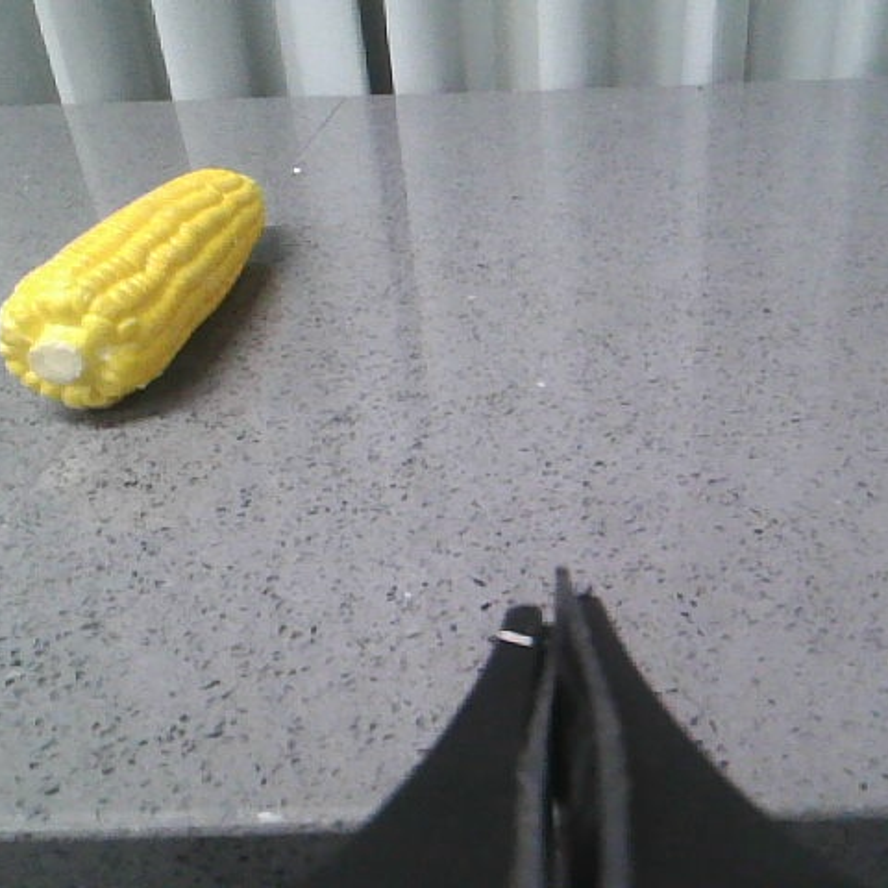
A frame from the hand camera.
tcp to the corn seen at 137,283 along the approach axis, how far In the pointing direction, the distance still to close between the jaws and the corn seen at 137,283 is 18.6 centimeters.
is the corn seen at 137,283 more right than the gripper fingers No.
